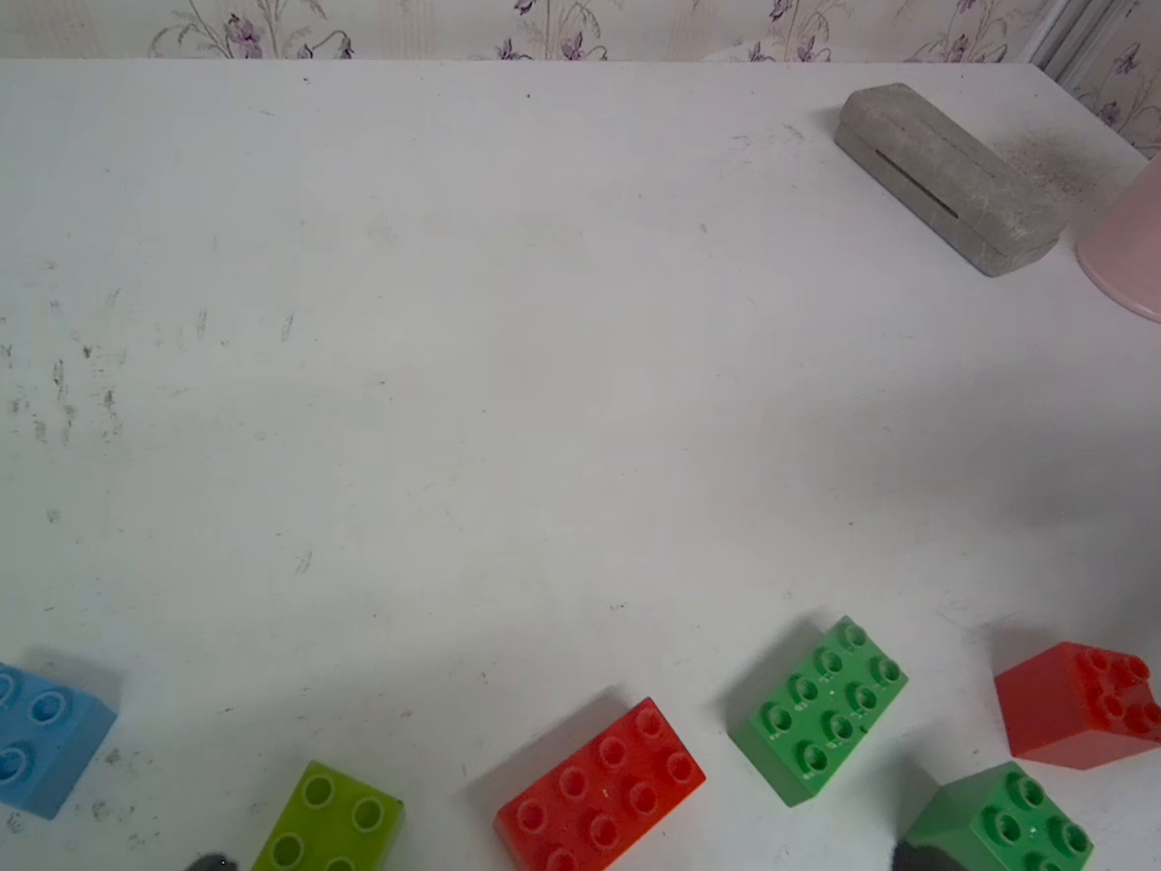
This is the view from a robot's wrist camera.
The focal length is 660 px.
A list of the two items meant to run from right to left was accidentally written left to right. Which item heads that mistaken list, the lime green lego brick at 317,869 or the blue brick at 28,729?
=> the blue brick
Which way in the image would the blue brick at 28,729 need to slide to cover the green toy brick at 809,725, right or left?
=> right
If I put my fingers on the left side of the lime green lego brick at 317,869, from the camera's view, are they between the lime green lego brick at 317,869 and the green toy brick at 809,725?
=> no
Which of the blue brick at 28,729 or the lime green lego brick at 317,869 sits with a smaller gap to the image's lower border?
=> the lime green lego brick
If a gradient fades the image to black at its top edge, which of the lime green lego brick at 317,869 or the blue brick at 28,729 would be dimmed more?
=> the blue brick
